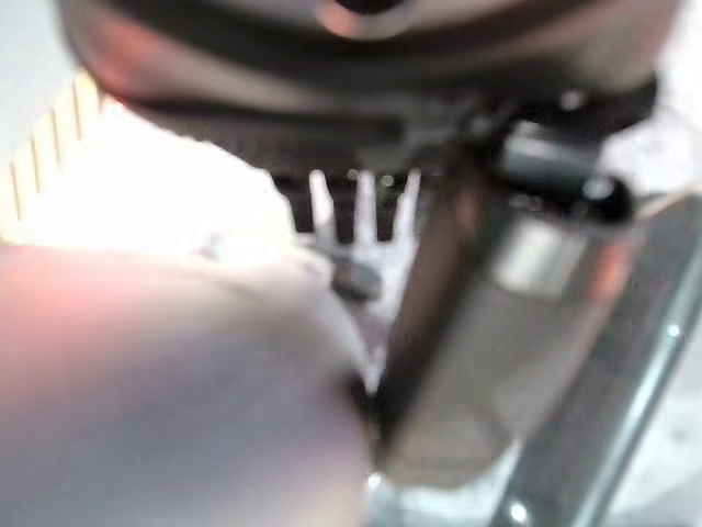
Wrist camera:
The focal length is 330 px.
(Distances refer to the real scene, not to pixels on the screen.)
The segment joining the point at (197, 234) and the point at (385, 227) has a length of 46 centimeters.
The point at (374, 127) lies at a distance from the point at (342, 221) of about 13 centimeters.
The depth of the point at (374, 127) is 5 centimeters.
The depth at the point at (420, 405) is 8 centimeters.
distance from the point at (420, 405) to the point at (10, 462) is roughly 10 centimeters
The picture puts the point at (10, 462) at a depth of 8 centimeters.
